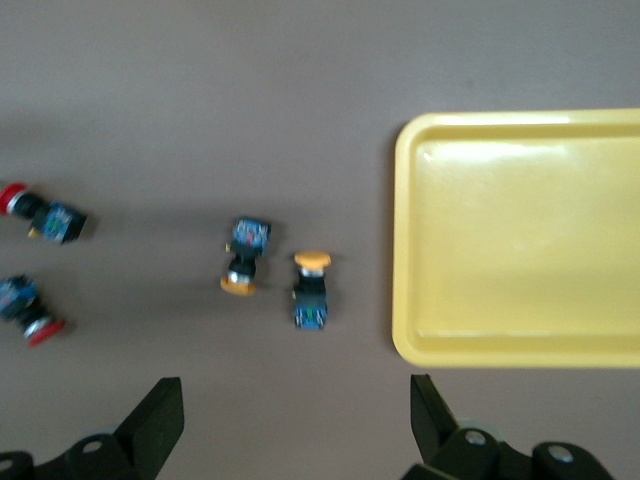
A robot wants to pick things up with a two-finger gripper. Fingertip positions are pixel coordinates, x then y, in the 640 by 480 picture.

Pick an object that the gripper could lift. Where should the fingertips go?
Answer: [[286, 286], [336, 289]]

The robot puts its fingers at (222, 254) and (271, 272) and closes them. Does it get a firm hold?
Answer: Yes

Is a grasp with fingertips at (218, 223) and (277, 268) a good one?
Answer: Yes

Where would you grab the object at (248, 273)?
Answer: [[224, 245], [272, 260]]

